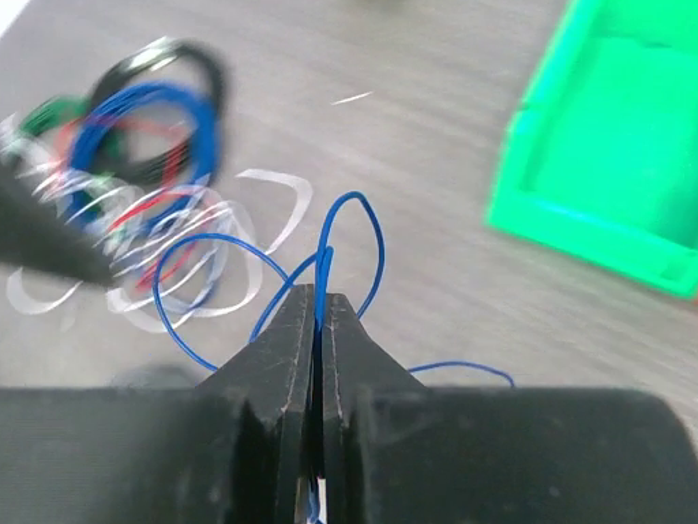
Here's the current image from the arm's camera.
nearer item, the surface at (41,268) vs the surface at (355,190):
The surface at (41,268).
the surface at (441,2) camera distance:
0.43 meters.
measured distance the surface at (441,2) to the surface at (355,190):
0.17 meters.
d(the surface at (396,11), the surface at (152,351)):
0.33 meters.
